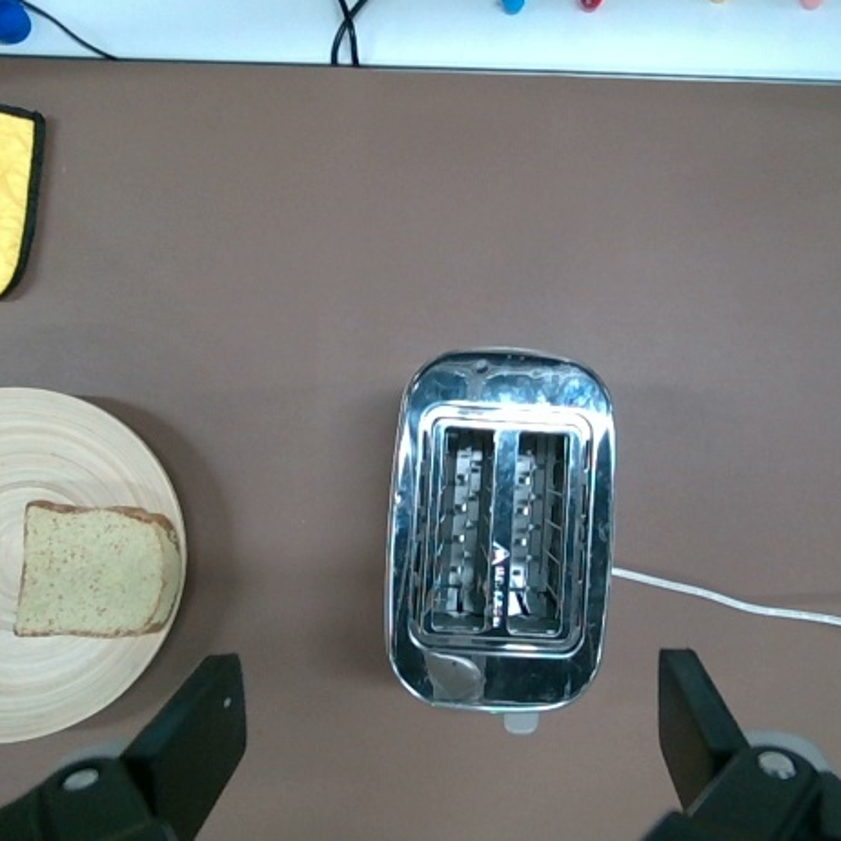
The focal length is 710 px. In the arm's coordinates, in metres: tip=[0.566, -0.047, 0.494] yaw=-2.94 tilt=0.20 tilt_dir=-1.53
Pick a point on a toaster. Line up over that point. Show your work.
Toaster: pixel (501, 534)
Going straight down, the gripper lands at: (465, 518)
Offset right in the picture ≈ 0.026 m
Offset up in the picture ≈ -0.002 m
Picture right, in the arm's axes = (cos(yaw), sin(yaw)) = (cos(-2.94), sin(-2.94)) = (-0.980, -0.200)
Picture up, in the arm's axes = (-sin(yaw), cos(yaw)) = (0.200, -0.980)
Move = offset right × picture right + offset up × picture up = 0.026 × (-0.980, -0.200) + (-0.002) × (0.200, -0.980) = (-0.026, -0.003) m
Target = tip + move = (0.566, -0.047) + (-0.026, -0.003) = (0.540, -0.050) m
Distance to move = √((-0.026)² + (-0.003)²) = 0.026 m
Lined up before the move (within 0.02 m)? 0.026 ≥ 0.02, so no
